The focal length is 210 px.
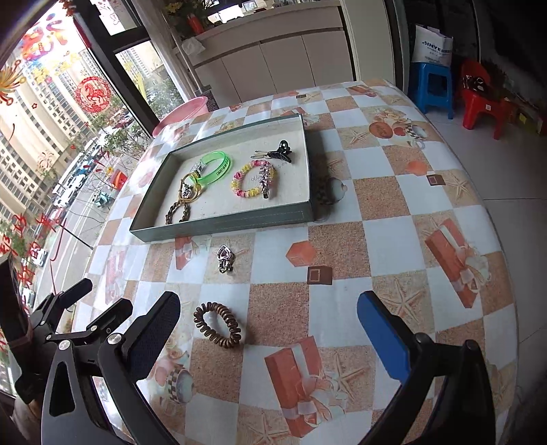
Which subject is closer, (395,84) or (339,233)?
(339,233)

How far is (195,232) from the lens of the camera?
282mm

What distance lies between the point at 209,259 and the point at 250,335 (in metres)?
0.112

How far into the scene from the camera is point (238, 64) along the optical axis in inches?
44.11

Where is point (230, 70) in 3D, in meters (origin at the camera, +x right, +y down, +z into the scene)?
(-0.268, -1.176, 1.156)

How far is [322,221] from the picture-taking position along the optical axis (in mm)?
239

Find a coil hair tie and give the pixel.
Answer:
(218,325)

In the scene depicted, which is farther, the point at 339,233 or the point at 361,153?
the point at 361,153

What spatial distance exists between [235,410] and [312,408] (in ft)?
0.253

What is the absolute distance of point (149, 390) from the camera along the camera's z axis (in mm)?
183

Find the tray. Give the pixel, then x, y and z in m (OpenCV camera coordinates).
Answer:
(222, 224), at (-0.057, -0.011, 0.260)

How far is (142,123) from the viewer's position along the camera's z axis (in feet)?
3.412

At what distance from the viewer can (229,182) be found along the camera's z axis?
1.062ft

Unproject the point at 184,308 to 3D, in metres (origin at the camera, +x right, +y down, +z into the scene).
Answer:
(-0.103, 0.092, 0.235)

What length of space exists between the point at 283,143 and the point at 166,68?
156.6 centimetres

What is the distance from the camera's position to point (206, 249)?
272 mm

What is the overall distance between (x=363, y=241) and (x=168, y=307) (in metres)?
0.195

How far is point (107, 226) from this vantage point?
0.385 meters

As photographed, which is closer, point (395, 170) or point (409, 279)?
point (409, 279)
